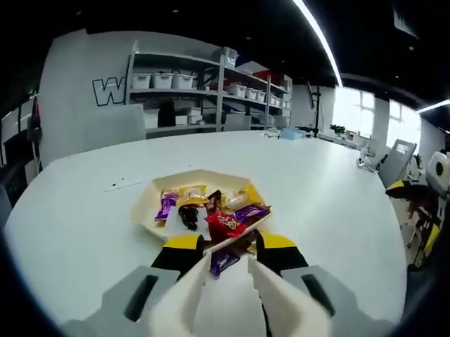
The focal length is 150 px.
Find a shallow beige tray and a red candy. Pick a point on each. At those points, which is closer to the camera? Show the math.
Shallow beige tray: pixel (144, 210), depth ~ 19.3 cm
Red candy: pixel (223, 226), depth ~ 14.8 cm
Depths: 14.8 < 19.3
Answer: red candy
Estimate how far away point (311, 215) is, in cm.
23.3
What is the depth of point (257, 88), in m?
3.442
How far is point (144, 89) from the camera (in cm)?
141.2
